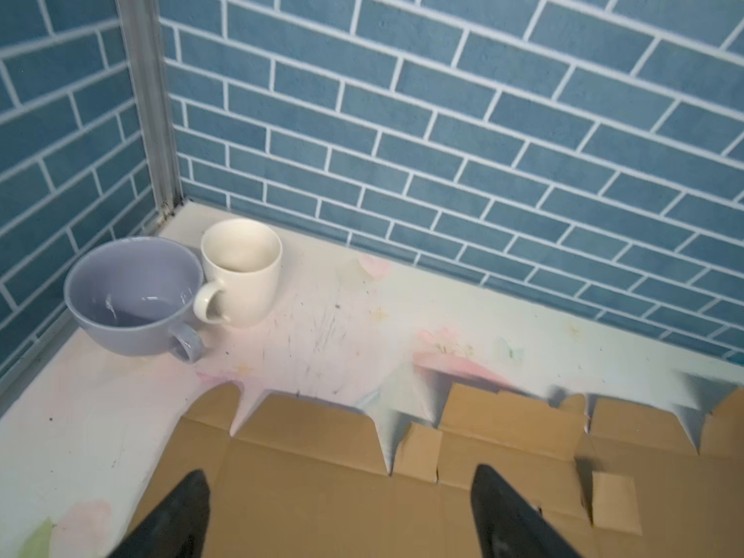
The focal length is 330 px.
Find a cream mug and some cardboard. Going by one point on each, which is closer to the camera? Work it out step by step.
Cream mug: at (242, 248), depth ~ 39.3 cm
Cardboard: at (624, 487), depth ~ 35.1 cm
Compare the depths: 35.1 < 39.3
Closer: cardboard
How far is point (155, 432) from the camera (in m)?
0.313
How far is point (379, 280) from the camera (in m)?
0.509
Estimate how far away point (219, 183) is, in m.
0.558
